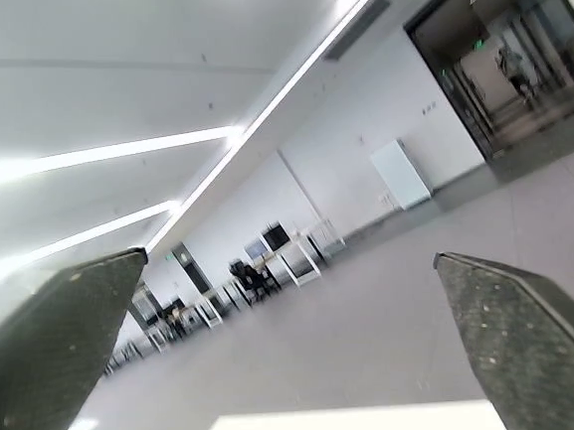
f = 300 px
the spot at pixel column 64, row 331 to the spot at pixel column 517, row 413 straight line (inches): 4.1
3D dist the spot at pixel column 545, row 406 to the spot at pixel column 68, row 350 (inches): 4.1
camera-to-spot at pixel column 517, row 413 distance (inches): 2.5
